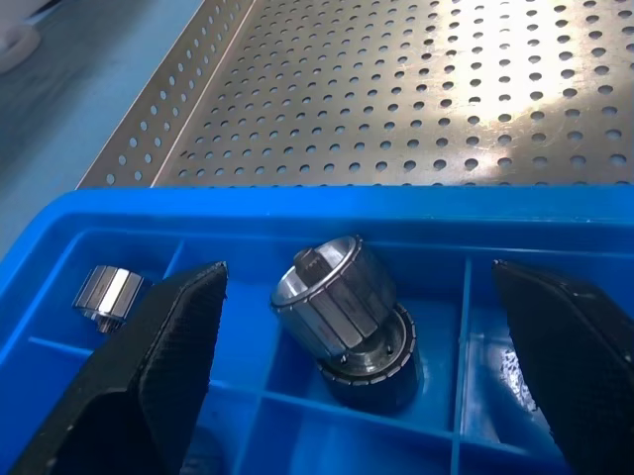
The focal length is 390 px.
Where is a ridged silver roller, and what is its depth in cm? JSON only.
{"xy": [335, 297], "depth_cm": 11.1}
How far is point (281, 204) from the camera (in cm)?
13.1
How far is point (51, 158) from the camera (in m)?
0.302
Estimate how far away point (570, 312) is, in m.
0.071
